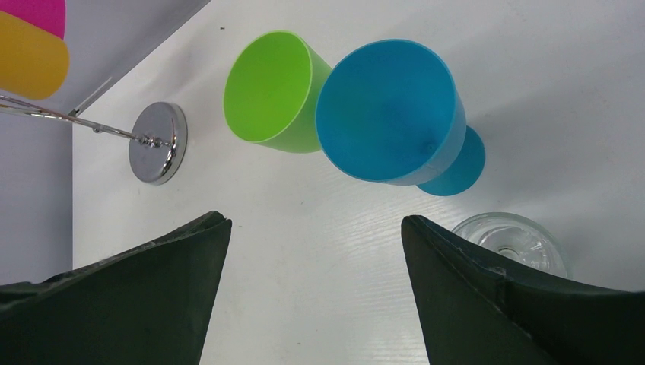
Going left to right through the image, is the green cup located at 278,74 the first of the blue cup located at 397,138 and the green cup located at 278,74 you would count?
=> yes
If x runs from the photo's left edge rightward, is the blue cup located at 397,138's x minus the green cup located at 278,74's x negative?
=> no
